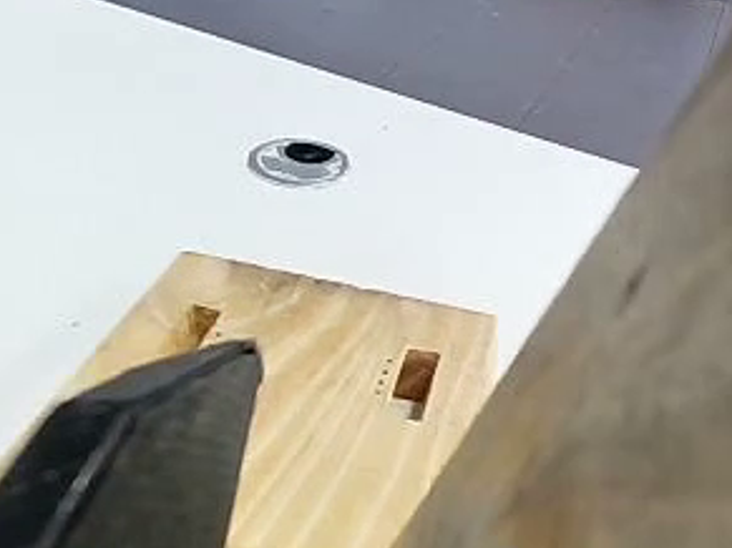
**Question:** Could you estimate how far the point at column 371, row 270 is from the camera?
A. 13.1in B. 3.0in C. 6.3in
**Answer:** A. 13.1in

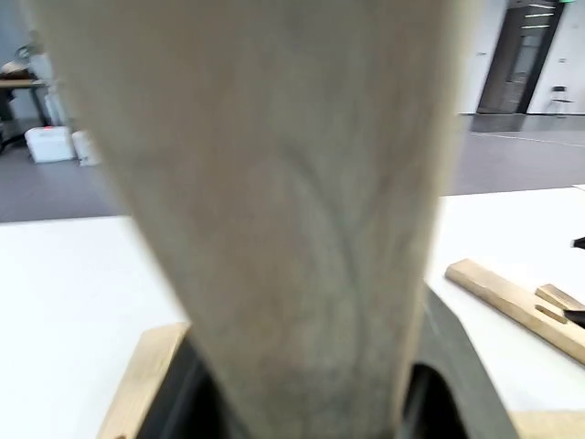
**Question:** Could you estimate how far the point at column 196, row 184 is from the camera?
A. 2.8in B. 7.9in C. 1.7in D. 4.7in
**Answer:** C. 1.7in

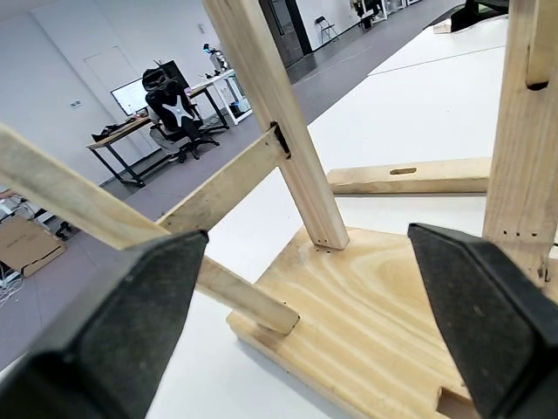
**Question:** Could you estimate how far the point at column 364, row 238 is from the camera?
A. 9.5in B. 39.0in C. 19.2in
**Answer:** A. 9.5in

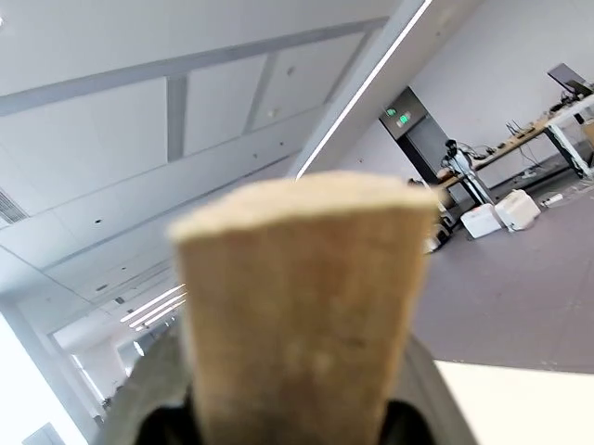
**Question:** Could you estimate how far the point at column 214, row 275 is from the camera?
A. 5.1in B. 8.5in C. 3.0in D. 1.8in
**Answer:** D. 1.8in

